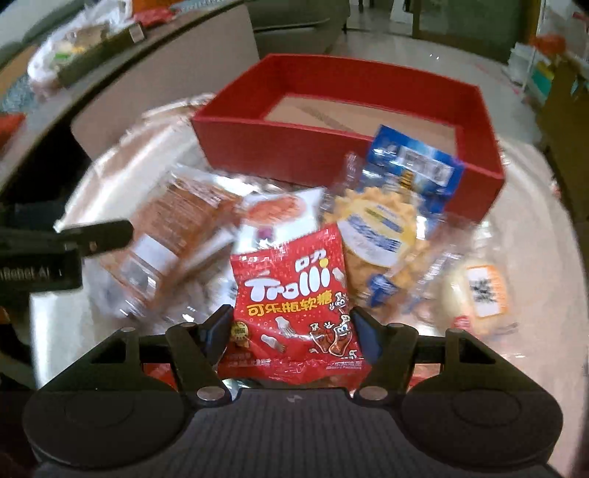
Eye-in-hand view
From where the picture was taken, the spot at pixel [137, 345] is about three inches away.
The spot at pixel [297, 136] lies at roughly seven inches from the camera.
Relative to the camera, the spot at pixel [401, 91] sits at a depth of ten inches.
The estimated depth of the spot at pixel [247, 101] from the camera is eleven inches.
